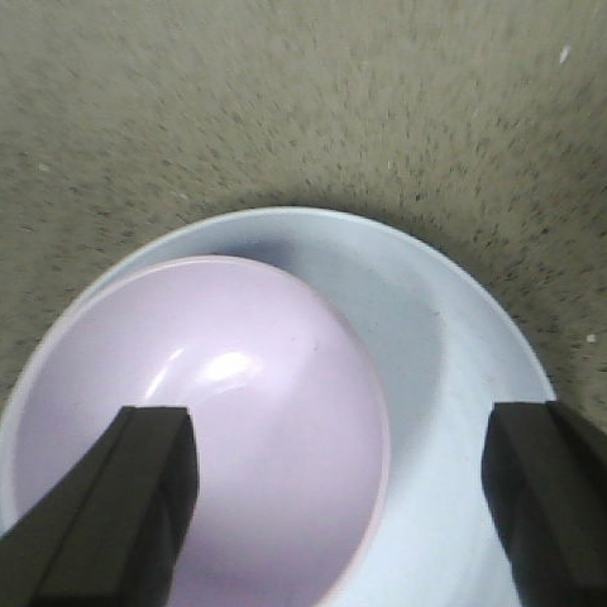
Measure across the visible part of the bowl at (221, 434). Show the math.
True span ≈ 13.3 cm
Edges: (45, 338), (375, 519)
Span in pixels = √((375 - 45)² + (519 - 338)²) = 376 px
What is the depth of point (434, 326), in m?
0.246
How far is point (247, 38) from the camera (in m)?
0.330
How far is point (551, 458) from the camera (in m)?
0.094
